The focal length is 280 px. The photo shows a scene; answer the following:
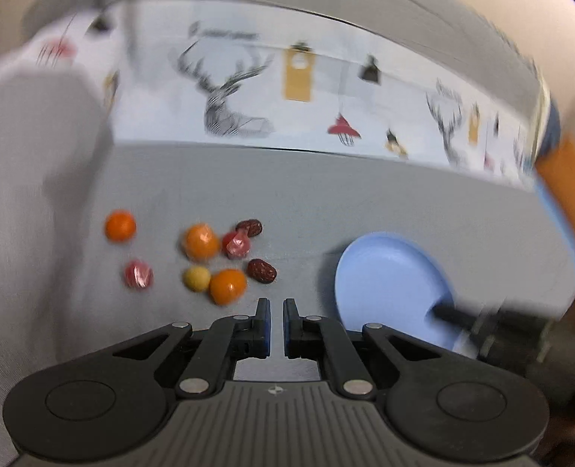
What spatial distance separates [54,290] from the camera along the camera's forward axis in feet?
0.55

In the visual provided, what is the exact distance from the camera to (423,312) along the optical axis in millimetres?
343

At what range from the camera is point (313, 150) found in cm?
49.1

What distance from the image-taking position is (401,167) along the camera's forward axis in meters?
0.56

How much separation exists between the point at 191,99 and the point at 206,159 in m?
0.14

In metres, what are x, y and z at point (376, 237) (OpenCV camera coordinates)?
(0.123, 0.006, 0.372)

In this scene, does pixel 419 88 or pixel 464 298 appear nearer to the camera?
pixel 464 298

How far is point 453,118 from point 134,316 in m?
0.89

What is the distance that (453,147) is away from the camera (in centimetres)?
69.1

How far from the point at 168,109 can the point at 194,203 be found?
8.39 inches

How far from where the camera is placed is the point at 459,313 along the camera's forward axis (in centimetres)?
18.5

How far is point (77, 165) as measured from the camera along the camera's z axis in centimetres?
21.9

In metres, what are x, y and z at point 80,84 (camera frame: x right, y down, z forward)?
(-0.246, -0.181, 0.228)

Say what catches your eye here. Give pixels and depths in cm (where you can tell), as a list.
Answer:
- grey fabric mound (43, 137)
- pale yellow ball (197, 278): 26.7 cm
- blue plate (387, 286): 35.1 cm

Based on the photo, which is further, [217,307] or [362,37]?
[362,37]

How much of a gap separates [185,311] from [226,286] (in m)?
0.05

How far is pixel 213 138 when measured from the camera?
42.9cm

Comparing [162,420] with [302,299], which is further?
[302,299]
